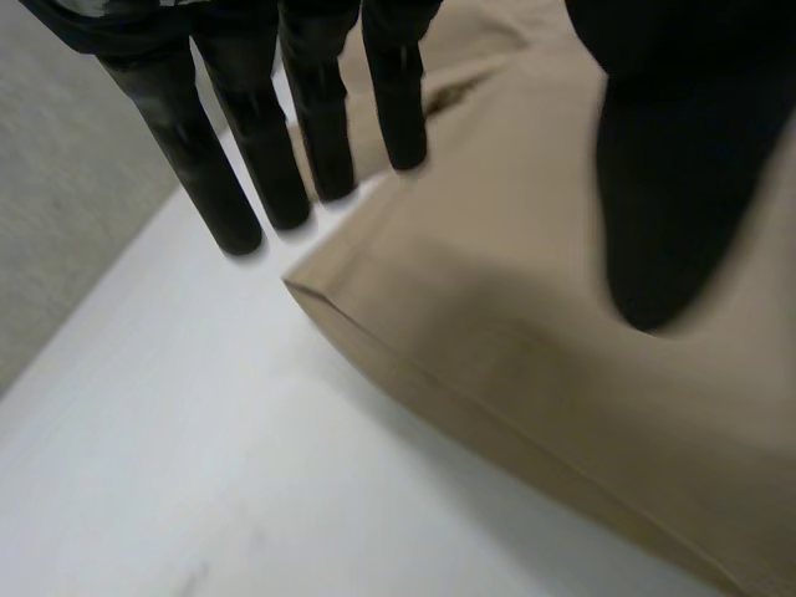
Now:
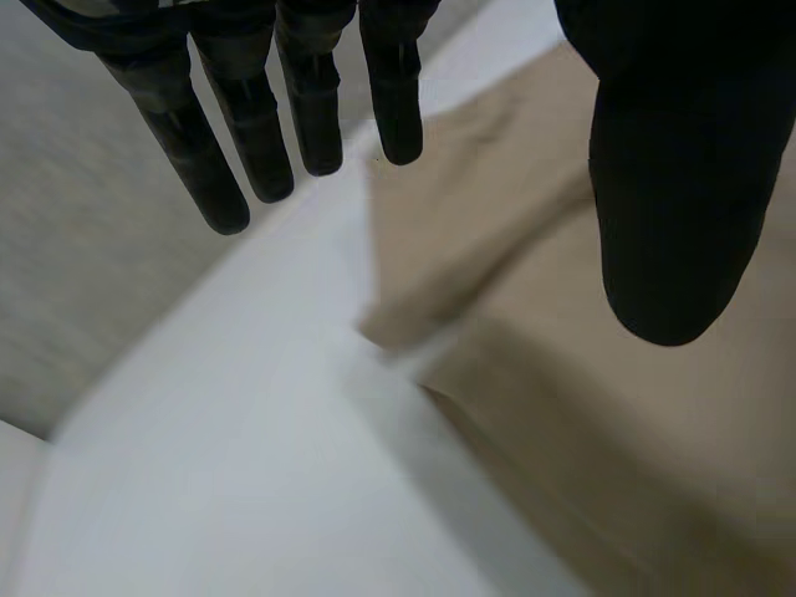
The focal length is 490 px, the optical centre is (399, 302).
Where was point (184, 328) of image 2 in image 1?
[95, 328]
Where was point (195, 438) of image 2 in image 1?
[112, 423]
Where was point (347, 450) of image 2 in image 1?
[252, 394]
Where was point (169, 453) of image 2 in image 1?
[87, 443]
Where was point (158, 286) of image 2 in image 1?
[62, 292]
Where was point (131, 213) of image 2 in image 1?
[18, 218]
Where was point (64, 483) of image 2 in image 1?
out of view
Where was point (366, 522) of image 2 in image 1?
[270, 449]
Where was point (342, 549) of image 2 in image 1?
[250, 477]
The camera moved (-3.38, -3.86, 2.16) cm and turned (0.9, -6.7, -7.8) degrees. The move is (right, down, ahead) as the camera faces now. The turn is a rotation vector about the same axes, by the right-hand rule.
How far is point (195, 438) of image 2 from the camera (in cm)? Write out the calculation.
Match in image 1: (112, 423)
Lens distortion: small
With the camera's turn undone = (112, 423) rotated by (-0.9, 6.7, 7.8) degrees = (170, 390)
Parallax in y = 390 − 438 = -48 px
Pixels from centre = 390 − 302 = 88 px
Depth = (focal length × move down − pixels from centre × move ahead) / parallax = (490 × (-3.86) − 88 × 2.16) / (-48) = (-1891.4 − 190.08) / (-48) = -2081.48 / (-48) = 43.4 cm
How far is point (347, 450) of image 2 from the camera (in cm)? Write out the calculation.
Match in image 1: (252, 394)
Lens distortion: small
With the camera's turn undone = (252, 394) rotated by (-0.9, 6.7, 7.8) degrees = (301, 383)
Parallax in y = 383 − 450 = -67 px
Pixels from centre = 383 − 302 = 81 px
Depth = (focal length × move down − pixels from centre × move ahead) / parallax = (490 × (-3.86) − 81 × 2.16) / (-67) = (-1891.4 − 174.96) / (-67) = -2066.36 / (-67) = 30.8 cm
